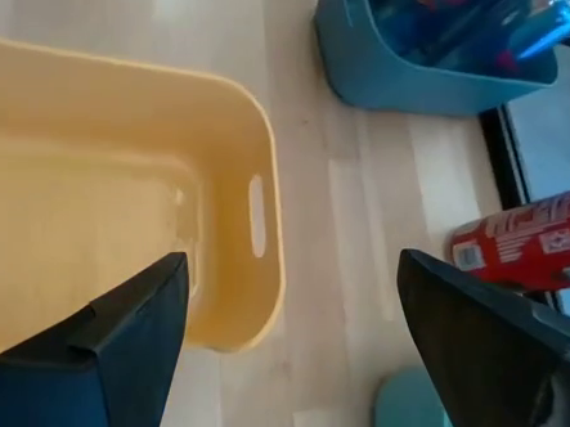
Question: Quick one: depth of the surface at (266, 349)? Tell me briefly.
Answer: Roughly 27.5 cm.

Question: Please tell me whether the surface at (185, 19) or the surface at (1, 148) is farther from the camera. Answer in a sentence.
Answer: The surface at (185, 19) is farther.

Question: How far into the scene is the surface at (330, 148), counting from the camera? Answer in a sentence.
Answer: The depth is 34.9 cm.

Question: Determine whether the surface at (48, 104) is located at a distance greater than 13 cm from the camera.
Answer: Yes.

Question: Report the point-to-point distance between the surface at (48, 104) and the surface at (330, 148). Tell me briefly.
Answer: 21.3 cm

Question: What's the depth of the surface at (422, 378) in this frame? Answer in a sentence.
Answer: The depth is 26.2 cm.

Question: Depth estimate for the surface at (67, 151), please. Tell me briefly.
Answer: Close to 25.2 cm.

